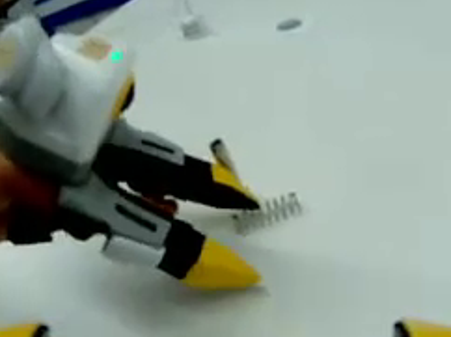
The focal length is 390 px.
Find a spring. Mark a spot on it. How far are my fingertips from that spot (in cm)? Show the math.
Where the fingertips would meet: at (233, 323), depth ≈ 12.5 cm
Spring: at (276, 209), depth ≈ 29.4 cm
Forward = object depth − fingertip depth = 29.4 − 12.5 = 16.9 cm
Right of the fingertips ≈ 3.7 cm
Down from the fingertips ≈ -1.3 cm
Total distance = √(forward² + right² + down²) = √(16.9² + 3.7² + (-1.3)²) = 17.3 cm
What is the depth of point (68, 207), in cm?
19.8
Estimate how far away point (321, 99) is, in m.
0.39
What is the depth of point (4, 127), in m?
0.18
